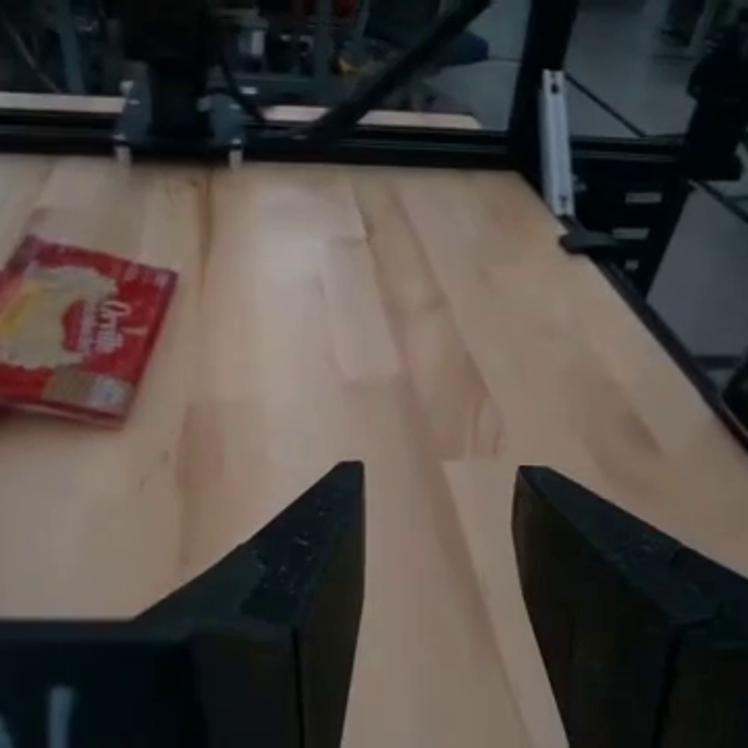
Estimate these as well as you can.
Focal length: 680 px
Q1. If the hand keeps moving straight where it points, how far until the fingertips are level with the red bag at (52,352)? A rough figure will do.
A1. about 11 inches

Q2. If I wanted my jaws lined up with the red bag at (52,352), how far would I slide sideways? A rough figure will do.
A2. left: 8 inches

